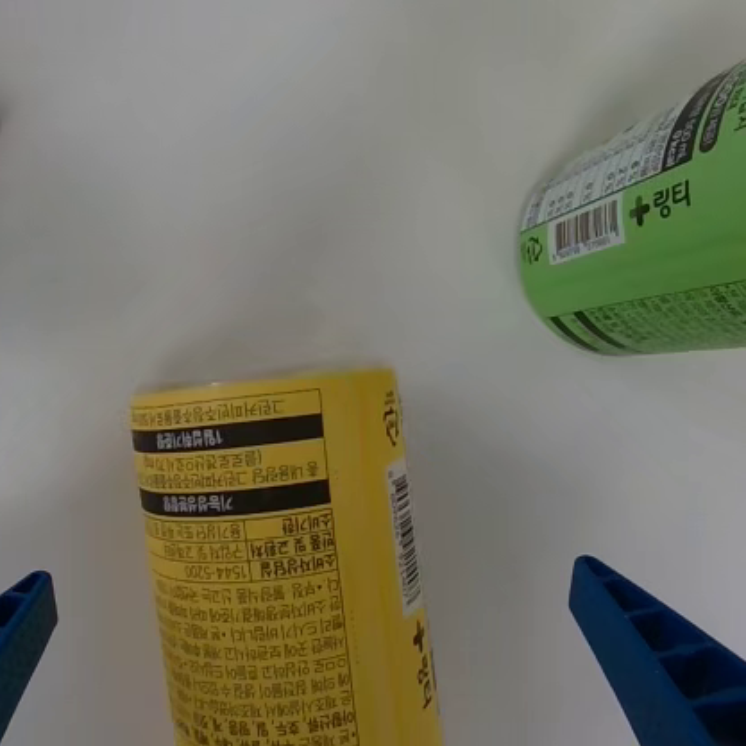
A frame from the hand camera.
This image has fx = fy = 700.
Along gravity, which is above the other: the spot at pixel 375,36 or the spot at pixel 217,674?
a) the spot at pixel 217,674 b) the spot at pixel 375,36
a) the spot at pixel 217,674
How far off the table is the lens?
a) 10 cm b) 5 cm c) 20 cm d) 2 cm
c) 20 cm
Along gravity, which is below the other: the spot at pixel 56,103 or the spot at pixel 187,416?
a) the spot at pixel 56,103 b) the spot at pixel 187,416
a) the spot at pixel 56,103
